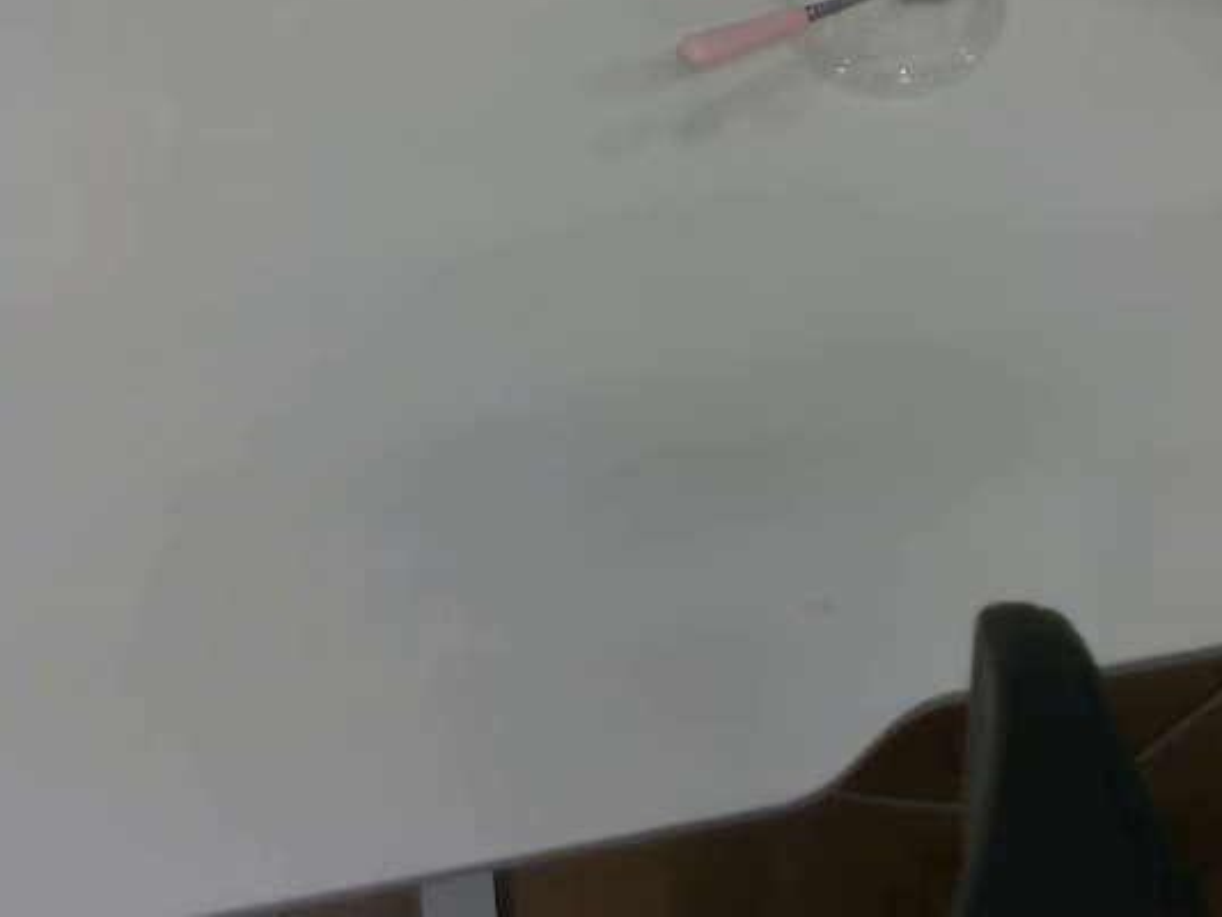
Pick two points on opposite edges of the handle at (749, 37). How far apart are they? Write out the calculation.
Real size ≈ 5.4 cm
Endpoints: (679, 57), (807, 21)
Apparent size = √((807 − 679)² + (57 − 21)²) = 133 px
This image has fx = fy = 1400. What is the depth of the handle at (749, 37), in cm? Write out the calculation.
Depth = focal length × real size / apparent size = 1400 × 5.4 / 133 = 56.8 cm
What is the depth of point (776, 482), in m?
0.50
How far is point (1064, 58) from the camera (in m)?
0.57
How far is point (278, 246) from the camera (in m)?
0.55
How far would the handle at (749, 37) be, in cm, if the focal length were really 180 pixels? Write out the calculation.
Depth = focal length × real size / apparent size = 180 × 5.4 / 133 = 7.3 cm
